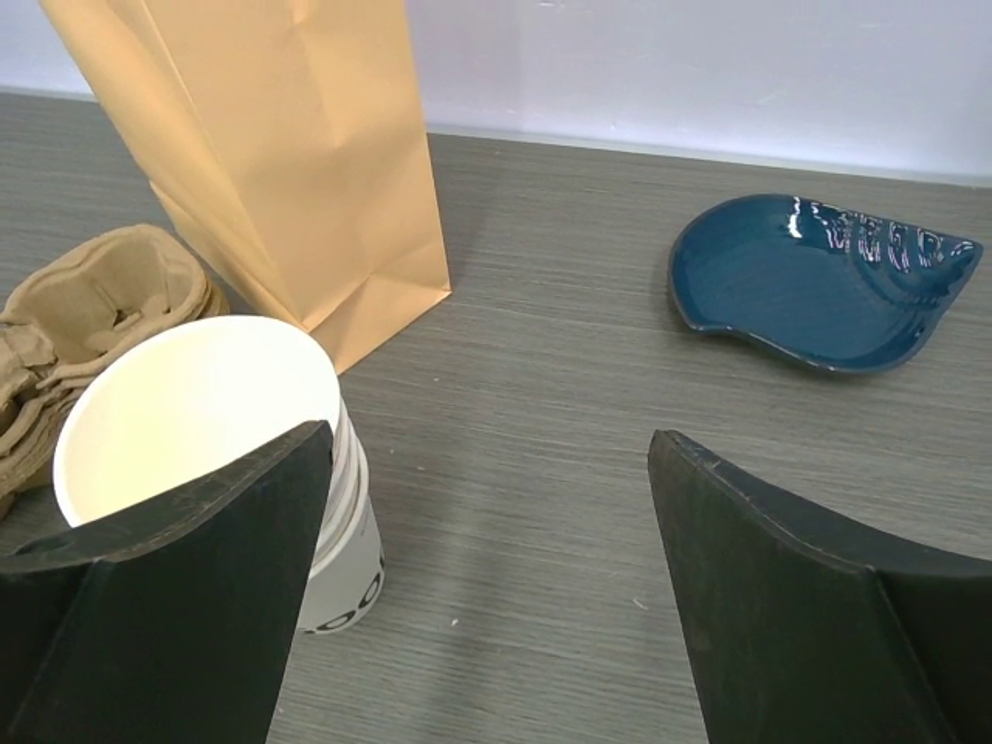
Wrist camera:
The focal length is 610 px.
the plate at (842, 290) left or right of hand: right
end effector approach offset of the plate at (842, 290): 228 mm
